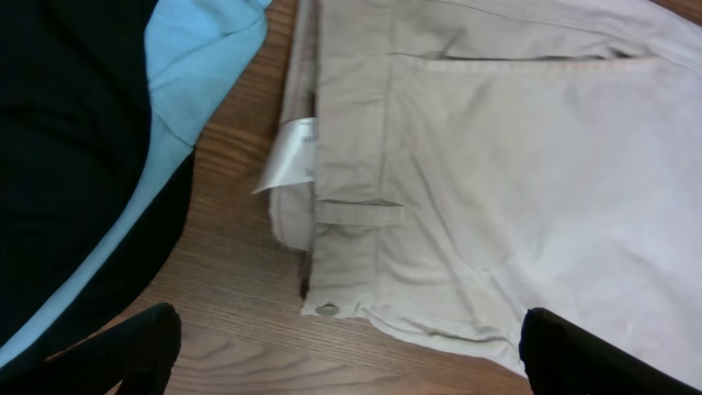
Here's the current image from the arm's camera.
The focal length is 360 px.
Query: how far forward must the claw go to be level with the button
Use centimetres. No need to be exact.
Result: Approx. 14 cm.
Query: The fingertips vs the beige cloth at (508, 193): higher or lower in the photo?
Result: Lower.
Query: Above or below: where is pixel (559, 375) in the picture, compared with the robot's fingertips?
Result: Below.
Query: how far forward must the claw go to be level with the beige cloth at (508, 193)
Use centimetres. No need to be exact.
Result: Approx. 18 cm.
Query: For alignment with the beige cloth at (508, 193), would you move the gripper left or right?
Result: Right.
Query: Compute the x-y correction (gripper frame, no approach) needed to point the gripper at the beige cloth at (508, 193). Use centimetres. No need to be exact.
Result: Right by 12 cm, down by 5 cm.
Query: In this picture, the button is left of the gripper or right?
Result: Left.
